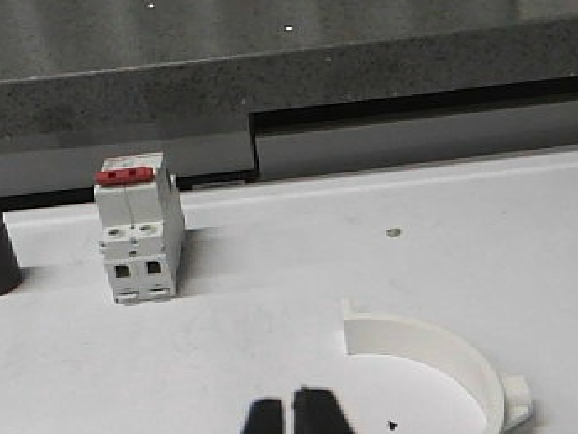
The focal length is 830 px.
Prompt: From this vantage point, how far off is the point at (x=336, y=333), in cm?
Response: It's roughly 42.8 cm from the lens.

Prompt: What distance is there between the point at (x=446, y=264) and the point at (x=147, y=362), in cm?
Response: approx 17.6 cm

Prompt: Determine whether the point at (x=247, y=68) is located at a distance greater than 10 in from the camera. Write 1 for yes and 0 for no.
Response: 1

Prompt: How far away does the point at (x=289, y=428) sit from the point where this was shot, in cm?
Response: It's about 24.9 cm away.

